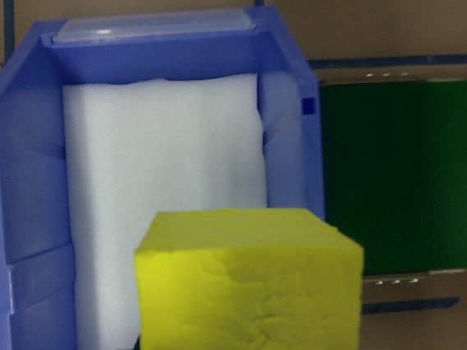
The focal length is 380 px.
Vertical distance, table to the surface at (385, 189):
6.8 cm
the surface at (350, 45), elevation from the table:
0.0 cm
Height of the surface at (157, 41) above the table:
6.8 cm
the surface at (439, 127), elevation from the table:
7.0 cm
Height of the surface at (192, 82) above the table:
3.3 cm
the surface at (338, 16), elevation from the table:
0.0 cm
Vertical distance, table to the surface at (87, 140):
3.4 cm
